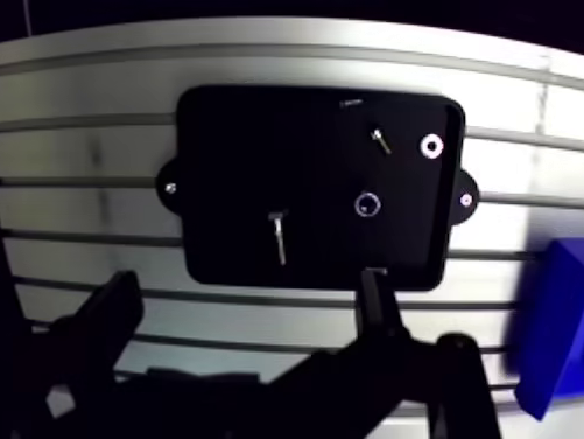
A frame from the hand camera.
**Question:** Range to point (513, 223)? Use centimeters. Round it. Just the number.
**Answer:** 33

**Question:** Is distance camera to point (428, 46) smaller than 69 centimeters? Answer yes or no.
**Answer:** yes

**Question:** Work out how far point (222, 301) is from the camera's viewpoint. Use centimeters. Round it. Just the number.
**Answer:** 37

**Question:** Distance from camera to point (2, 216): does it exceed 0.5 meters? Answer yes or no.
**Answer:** no

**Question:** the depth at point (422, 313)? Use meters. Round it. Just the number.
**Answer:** 0.37

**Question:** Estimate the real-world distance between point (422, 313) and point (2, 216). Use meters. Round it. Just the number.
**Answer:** 0.39

